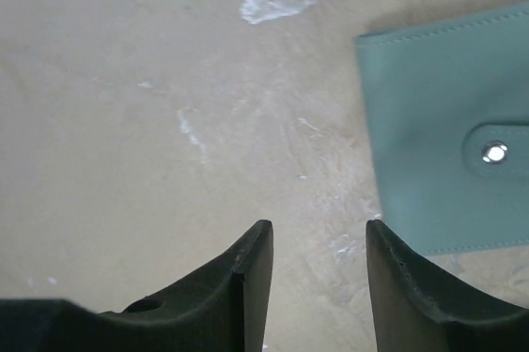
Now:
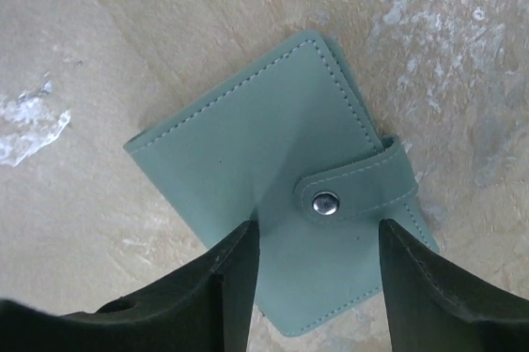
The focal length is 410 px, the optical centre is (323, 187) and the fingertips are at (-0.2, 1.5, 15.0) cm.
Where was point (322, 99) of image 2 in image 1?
out of view
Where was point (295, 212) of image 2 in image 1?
[460, 153]
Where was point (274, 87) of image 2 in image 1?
[504, 36]
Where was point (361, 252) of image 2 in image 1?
[495, 208]
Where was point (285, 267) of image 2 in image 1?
[425, 193]
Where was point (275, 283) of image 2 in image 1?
[411, 205]
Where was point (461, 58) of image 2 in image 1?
out of view
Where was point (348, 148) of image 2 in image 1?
out of view
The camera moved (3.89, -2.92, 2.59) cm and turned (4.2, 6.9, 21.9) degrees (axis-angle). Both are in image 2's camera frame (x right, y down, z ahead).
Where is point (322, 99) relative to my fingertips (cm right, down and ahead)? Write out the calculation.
In image 1: out of view, so can't triangulate
Estimated depth ≈ 13.6 cm
Right of the camera = (x - centre x) * depth / focal length = (322 - 323) * 13.6 / 410 = 0.0 cm
Down from the camera = (y - centre y) * depth / focal length = (99 - 187) * 13.6 / 410 = -2.9 cm
Offset = (right, down, depth) - fingertips = (0.0, -2.9, 13.6) - (-0.2, 1.5, 15.0) = (0.2, -4.4, -1.4) cm
Between the fingers? no
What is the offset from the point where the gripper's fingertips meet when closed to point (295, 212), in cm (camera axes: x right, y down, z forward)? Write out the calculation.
In image 1: (460, 153)
Lens distortion: small
With the camera's turn undone = (460, 153) rotated by (-4.2, -6.9, -21.9) degrees = (391, 145)
Parallax in x = 391 - 295 = 96 px
Pixels from centre = 391 - 323 = 68 px
Depth = (focal length * move right - pixels from centre * move ahead) / parallax = (410 * 3.89 - 68 * 2.59) / 96 = (1594.9 - 176.12) / 96 = 1418.78 / 96 = 14.8 cm
Right of the camera = (x - centre x) * depth / focal length = (295 - 323) * 14.8 / 410 = -1.0 cm
Down from the camera = (y - centre y) * depth / focal length = (212 - 187) * 14.8 / 410 = 0.9 cm
Offset = (right, down, depth) - fingertips = (-1.0, 0.9, 14.8) - (-0.2, 1.5, 15.0) = (-0.8, -0.6, -0.2) cm
Between the fingers? yes
